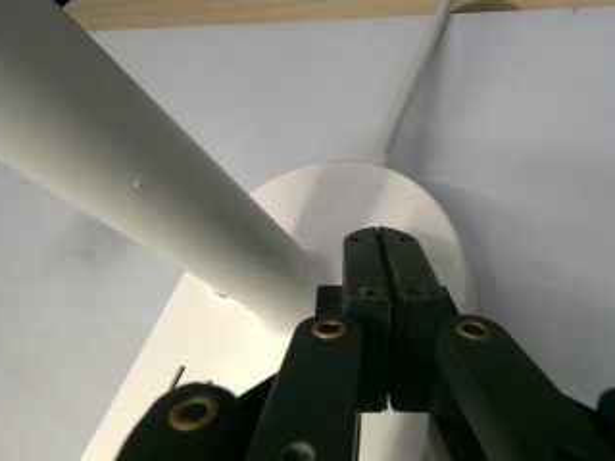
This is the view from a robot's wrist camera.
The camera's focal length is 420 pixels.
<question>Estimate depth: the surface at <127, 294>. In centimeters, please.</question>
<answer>20.5 centimeters</answer>
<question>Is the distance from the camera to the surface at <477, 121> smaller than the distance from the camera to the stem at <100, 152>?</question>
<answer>no</answer>
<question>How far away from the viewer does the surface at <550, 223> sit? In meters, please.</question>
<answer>0.133 meters</answer>
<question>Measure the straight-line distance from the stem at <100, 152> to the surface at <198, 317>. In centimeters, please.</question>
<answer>8.7 centimeters</answer>
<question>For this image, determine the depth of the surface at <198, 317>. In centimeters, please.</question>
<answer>14.0 centimeters</answer>
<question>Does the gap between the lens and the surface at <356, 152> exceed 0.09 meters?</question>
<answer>yes</answer>
